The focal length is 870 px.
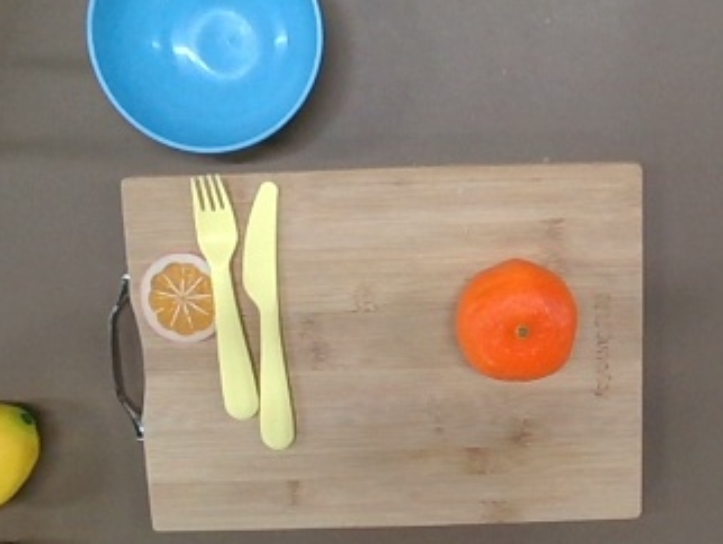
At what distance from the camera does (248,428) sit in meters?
0.59

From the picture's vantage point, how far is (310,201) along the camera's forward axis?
55.6 centimetres

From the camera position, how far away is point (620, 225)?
0.53 meters

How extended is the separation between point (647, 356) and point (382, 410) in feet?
0.58

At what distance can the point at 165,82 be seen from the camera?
542mm

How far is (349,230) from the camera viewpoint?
55.5cm

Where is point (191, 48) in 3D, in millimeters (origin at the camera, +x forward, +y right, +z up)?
(546, -103, 137)

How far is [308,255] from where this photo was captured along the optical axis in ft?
1.84

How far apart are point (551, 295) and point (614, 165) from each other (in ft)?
0.33

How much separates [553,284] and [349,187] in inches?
5.60

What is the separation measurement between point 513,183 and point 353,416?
18.4 cm

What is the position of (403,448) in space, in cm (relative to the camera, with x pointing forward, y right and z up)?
(57.7, 2.8, -11.6)

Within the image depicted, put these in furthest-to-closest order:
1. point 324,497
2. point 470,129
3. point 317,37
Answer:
1. point 324,497
2. point 470,129
3. point 317,37

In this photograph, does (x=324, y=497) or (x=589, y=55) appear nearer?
(x=589, y=55)

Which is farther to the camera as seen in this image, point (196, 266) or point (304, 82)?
point (196, 266)

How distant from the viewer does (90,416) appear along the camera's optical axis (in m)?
0.61

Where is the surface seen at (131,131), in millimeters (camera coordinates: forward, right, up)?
(573, -145, 90)

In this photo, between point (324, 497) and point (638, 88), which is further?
point (324, 497)

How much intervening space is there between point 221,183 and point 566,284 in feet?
0.73

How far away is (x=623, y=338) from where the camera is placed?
54.5 centimetres

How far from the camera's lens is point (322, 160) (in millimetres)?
563

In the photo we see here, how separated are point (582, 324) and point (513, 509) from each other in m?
0.13

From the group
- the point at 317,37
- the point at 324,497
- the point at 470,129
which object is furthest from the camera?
the point at 324,497
